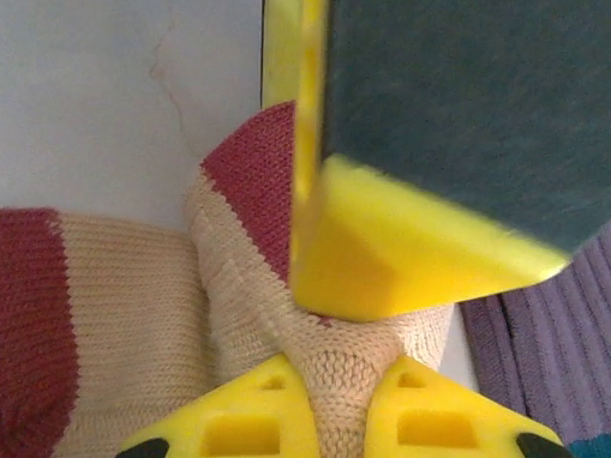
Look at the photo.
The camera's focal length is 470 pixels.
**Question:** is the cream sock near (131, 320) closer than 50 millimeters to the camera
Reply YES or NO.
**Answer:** NO.

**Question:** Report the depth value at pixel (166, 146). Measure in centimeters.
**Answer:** Approx. 13.1 centimeters.

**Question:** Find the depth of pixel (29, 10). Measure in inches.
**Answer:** Approx. 5.1 inches.

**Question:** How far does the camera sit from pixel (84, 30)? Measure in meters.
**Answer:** Approx. 0.135 meters.

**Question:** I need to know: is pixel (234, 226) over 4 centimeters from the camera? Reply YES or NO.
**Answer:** YES.

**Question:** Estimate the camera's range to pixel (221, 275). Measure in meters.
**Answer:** Approx. 0.097 meters.

